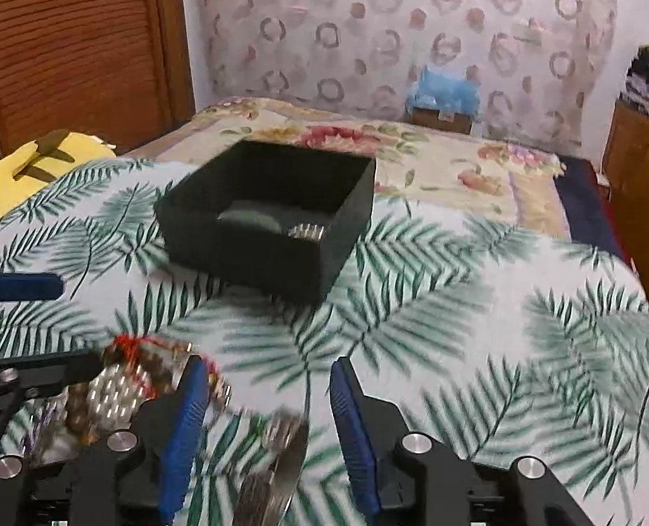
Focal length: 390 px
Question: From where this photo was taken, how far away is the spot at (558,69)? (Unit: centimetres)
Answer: 156.0 centimeters

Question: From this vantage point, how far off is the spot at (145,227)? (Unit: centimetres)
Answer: 33.1 centimeters

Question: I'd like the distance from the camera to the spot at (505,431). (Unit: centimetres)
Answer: 18.5 centimeters

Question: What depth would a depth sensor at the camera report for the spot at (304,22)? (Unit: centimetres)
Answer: 183.7 centimeters

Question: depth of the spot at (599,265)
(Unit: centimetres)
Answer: 29.6 centimeters

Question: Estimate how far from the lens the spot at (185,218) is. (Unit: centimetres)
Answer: 24.7 centimeters

